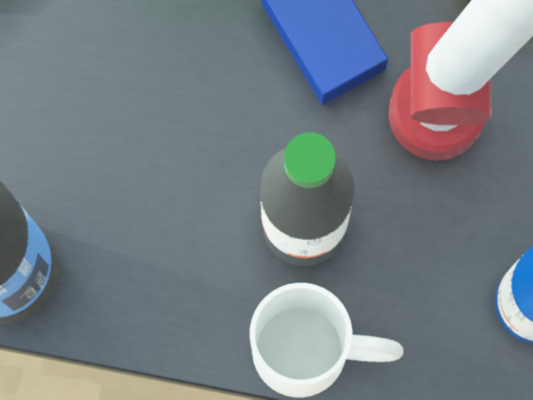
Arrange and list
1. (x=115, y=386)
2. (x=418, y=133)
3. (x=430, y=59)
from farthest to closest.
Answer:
(x=115, y=386)
(x=418, y=133)
(x=430, y=59)

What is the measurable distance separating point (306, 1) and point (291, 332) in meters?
0.236

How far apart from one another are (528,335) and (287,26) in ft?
0.905

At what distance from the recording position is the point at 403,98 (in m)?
1.231

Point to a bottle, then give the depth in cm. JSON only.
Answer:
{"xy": [306, 200], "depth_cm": 107.2}

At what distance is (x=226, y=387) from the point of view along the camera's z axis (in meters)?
1.229

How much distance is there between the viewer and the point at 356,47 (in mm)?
1242

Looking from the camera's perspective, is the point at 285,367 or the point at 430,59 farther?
the point at 285,367

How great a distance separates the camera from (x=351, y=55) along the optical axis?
4.070 feet

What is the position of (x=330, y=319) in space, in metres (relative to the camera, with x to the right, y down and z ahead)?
(0.045, 0.084, 1.225)

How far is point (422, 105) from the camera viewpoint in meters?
1.132

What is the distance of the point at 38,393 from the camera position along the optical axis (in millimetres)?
1875

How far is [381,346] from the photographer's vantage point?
1.141m

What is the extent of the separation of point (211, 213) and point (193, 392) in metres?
0.653

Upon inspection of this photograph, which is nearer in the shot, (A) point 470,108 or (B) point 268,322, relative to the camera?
(A) point 470,108

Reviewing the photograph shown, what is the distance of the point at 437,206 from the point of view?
4.108ft

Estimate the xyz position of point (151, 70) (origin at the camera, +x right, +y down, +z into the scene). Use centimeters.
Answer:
(-8.4, -9.4, 127.2)

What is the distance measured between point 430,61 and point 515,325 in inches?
7.89
